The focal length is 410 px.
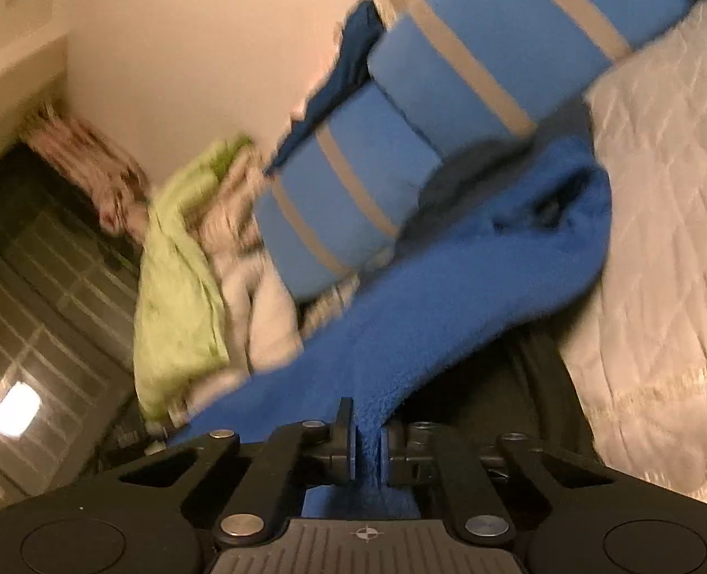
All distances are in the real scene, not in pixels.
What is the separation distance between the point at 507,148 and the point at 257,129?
3.377ft

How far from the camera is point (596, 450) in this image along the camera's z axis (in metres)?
0.211

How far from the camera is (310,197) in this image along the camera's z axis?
0.962 metres

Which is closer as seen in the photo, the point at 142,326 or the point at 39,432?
the point at 142,326

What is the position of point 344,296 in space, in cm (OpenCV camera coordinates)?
(-2.1, 2.3, 101.3)

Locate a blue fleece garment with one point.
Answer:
(426, 319)

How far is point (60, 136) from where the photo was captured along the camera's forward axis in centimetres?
154.6

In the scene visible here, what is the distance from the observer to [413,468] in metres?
0.089

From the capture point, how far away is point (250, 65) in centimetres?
116.8

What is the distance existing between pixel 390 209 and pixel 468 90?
12.26 inches

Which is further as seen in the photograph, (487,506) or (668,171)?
(668,171)

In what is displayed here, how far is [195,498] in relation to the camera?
6.3 cm

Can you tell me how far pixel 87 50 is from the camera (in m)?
1.318

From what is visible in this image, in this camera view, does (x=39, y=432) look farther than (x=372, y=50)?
Yes

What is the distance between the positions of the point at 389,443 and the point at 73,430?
6.608 ft

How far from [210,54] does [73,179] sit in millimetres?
932

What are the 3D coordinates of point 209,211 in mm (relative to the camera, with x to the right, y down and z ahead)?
(-436, -229, 1197)

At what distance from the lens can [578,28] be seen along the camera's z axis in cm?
45.4
